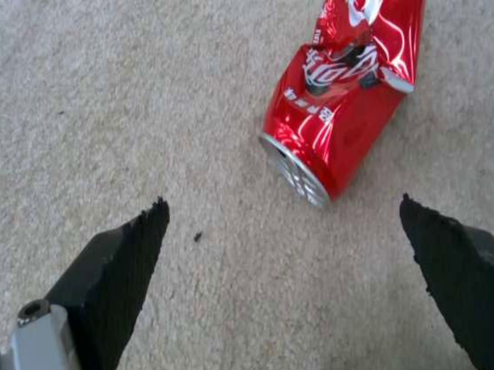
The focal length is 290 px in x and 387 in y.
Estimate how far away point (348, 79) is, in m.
0.154
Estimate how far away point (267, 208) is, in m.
0.182
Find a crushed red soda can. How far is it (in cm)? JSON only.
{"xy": [340, 124], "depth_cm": 14.2}
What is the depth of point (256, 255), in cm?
17.4
